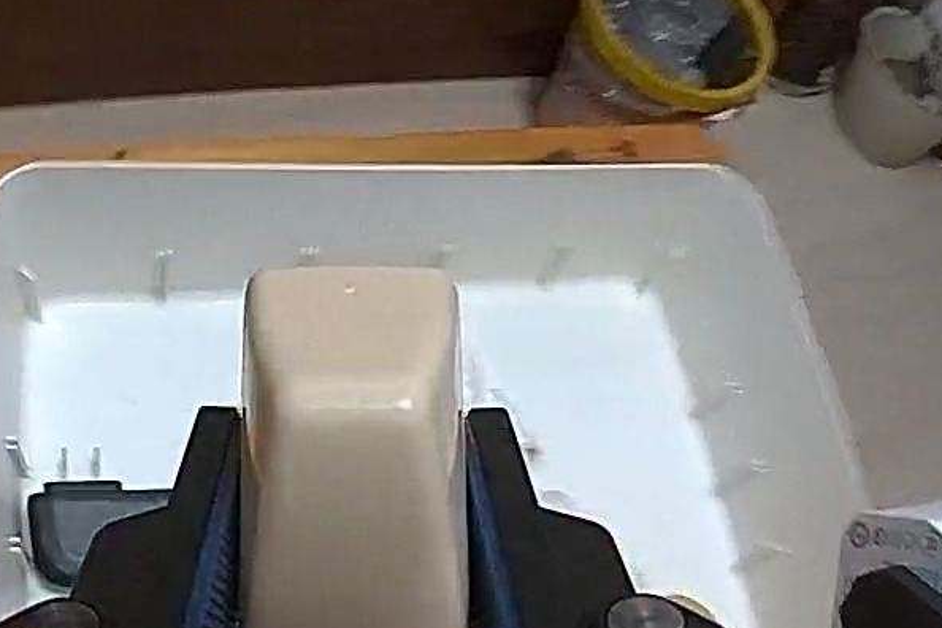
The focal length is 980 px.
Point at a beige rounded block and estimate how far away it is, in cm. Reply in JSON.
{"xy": [357, 478], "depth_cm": 9.2}
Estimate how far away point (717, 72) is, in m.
1.16
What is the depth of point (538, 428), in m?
0.40
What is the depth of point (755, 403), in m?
0.38
